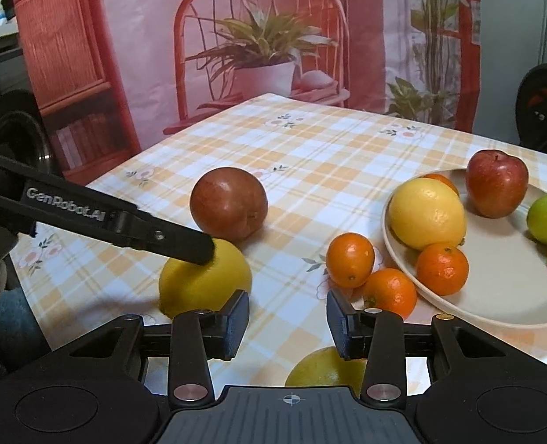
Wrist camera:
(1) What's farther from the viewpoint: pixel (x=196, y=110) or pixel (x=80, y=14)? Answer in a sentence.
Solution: It's pixel (x=196, y=110).
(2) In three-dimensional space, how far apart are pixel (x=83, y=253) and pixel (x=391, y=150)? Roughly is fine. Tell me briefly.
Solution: Just about 38 centimetres.
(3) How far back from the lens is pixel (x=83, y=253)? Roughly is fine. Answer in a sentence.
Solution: It's about 30 centimetres away.
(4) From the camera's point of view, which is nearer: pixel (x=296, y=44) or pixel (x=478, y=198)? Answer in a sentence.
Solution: Pixel (x=478, y=198) sits closer.
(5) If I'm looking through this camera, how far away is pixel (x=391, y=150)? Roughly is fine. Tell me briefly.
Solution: Roughly 39 centimetres from the viewpoint.
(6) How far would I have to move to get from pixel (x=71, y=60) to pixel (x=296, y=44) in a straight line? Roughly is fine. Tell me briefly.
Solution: Somewhere around 50 centimetres.
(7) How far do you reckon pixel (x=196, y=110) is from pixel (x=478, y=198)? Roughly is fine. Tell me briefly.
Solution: approx 62 centimetres
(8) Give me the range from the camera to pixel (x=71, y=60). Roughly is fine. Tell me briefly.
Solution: 53 centimetres from the camera.
